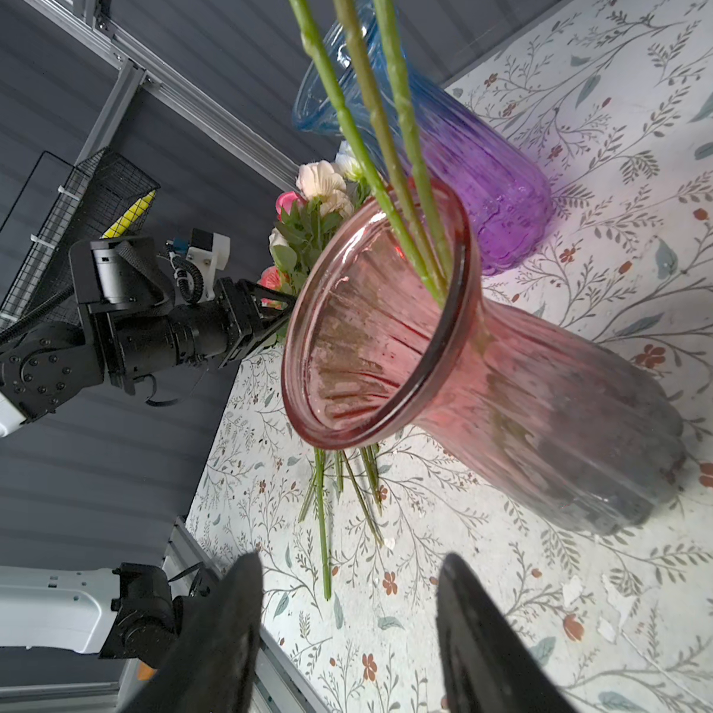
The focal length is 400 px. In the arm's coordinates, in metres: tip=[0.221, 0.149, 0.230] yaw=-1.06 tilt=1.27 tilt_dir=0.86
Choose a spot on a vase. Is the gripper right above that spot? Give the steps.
Vase: pixel (554, 419)
Going straight down, the gripper lands at: (655, 623)
Error right in the picture: about 0.024 m (measured in the arm's xy plane; from this camera angle, the point appears left of the landing spot)
Error up in the picture: about 0.062 m
Picture right, in the arm's axes = (cos(yaw), sin(yaw)) = (cos(-1.06), sin(-1.06)) = (0.489, -0.872)
Picture up, in the arm's axes = (-sin(yaw), cos(yaw)) = (0.872, 0.489)
Move = error right * picture right + error up * picture up = 0.024 * (0.489, -0.872) + 0.062 * (0.872, 0.489) = (0.066, 0.009) m
New position = tip + move = (0.221, 0.149) + (0.066, 0.009) = (0.287, 0.158) m
Distance to move = sqrt(0.066^2 + 0.009^2) = 0.067 m
Lined up (within 0.02 m)? 0.067 >= 0.02, so no
